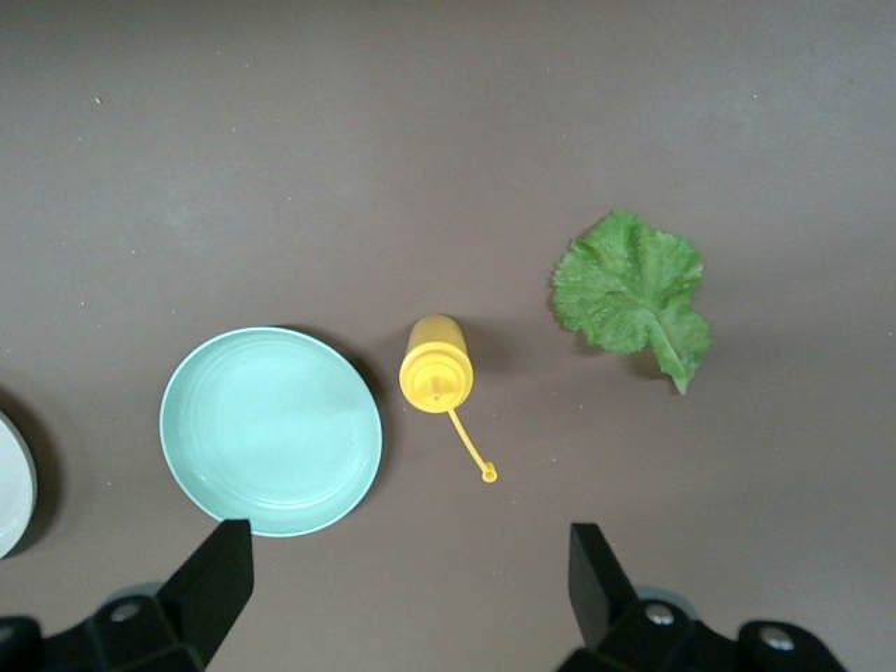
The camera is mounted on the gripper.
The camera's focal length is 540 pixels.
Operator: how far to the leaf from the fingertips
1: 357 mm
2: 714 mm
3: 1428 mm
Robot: 1
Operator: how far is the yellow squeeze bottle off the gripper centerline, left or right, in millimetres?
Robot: Right by 4 mm
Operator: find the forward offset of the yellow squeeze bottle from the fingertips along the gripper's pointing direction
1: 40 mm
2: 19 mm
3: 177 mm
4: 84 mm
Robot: 3
